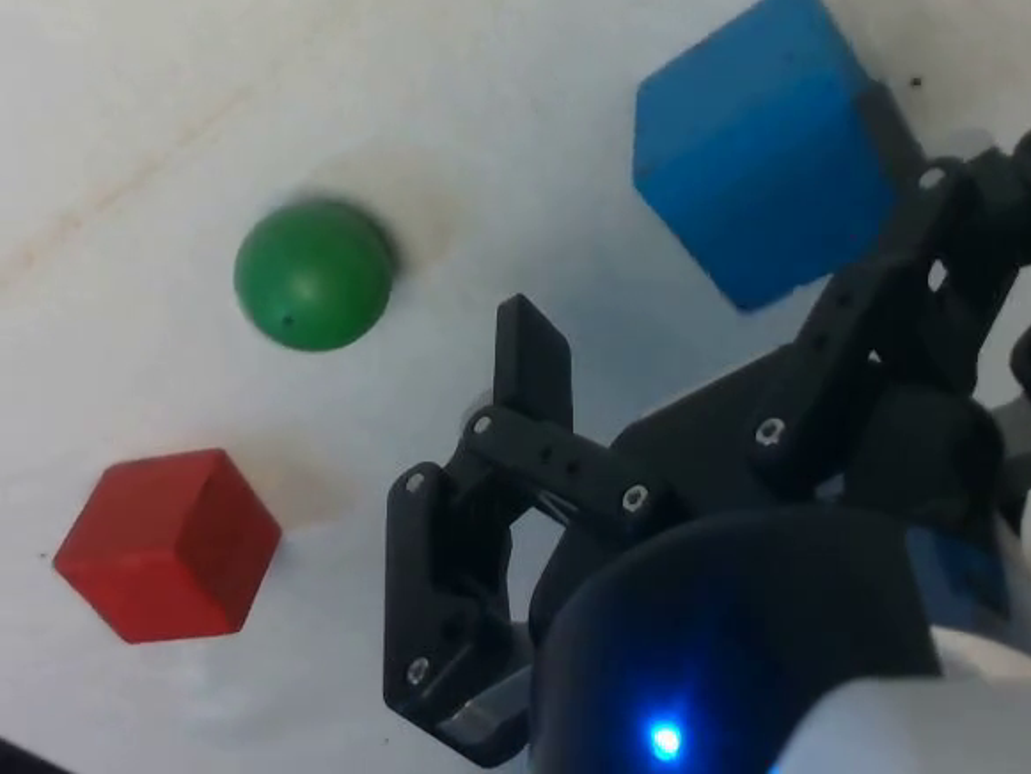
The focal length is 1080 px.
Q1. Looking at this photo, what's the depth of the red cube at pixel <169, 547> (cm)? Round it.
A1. 36

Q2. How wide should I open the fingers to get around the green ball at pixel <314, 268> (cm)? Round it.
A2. 4

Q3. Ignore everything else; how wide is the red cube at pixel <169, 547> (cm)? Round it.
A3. 8

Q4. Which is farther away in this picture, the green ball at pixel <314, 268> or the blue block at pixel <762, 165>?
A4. green ball

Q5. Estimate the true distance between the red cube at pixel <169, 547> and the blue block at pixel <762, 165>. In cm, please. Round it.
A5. 25

